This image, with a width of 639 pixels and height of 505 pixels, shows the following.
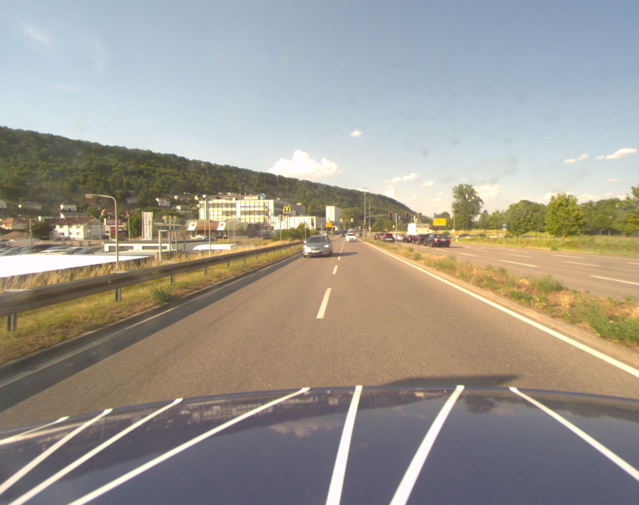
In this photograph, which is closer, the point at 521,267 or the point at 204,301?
the point at 204,301

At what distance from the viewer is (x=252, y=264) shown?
1549 centimetres

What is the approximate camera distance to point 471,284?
789cm

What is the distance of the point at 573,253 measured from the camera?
870 inches

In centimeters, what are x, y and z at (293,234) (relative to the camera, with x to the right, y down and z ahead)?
(-350, -260, 4431)

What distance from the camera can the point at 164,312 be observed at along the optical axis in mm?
7086

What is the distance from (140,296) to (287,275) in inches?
202

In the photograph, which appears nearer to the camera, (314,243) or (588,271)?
(588,271)

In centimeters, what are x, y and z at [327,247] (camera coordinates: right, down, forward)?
(65, -34, 1971)

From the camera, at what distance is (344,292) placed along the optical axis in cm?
851

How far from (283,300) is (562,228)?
55.5 metres

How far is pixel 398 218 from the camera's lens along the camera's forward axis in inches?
929

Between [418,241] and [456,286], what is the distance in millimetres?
30385

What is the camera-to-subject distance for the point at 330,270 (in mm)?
13243

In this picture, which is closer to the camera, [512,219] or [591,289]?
[591,289]

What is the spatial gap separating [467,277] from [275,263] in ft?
35.4

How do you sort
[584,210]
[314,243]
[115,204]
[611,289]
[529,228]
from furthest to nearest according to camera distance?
1. [529,228]
2. [584,210]
3. [314,243]
4. [115,204]
5. [611,289]

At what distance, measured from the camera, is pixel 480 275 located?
8.64 meters

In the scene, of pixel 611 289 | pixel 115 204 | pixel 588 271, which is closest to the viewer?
pixel 611 289

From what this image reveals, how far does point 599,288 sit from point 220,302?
406 inches

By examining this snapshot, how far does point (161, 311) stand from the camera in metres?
7.06

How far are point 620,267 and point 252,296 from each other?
1660 cm

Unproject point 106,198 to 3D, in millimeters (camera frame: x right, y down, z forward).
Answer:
(-10408, -2747, 16367)
